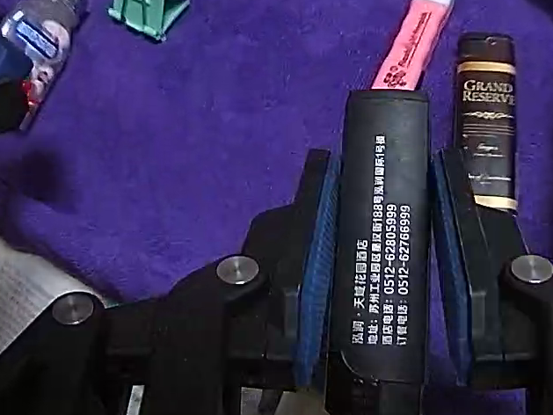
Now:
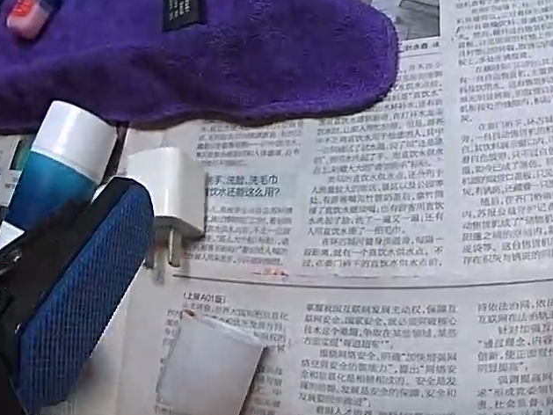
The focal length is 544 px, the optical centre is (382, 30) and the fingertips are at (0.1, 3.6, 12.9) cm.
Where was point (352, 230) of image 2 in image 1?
out of view
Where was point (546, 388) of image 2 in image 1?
out of view
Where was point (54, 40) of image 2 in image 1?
[151, 159]
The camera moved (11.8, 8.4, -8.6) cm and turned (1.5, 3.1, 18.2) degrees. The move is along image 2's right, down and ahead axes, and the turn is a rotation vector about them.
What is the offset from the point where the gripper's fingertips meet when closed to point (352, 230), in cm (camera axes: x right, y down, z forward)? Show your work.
Same point in image 1: out of view, so can't triangulate
Estimated depth ≈ 17.6 cm
Right of the camera ≈ -1.0 cm
Down from the camera ≈ 6.8 cm
Offset = (right, down, depth) − fingertips = (-1.0, 6.8, 17.6) − (0.1, 3.6, 12.9) = (-1.1, 3.2, 4.7) cm
Between the fingers? no
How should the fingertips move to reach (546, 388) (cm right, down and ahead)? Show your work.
Same point in image 1: out of view, so can't triangulate
Estimated depth ≈ 12.8 cm
Right of the camera ≈ 4.8 cm
Down from the camera ≈ 10.4 cm
Offset = (right, down, depth) − fingertips = (4.8, 10.4, 12.8) − (0.1, 3.6, 12.9) = (4.7, 6.8, -0.1) cm
Between the fingers? no
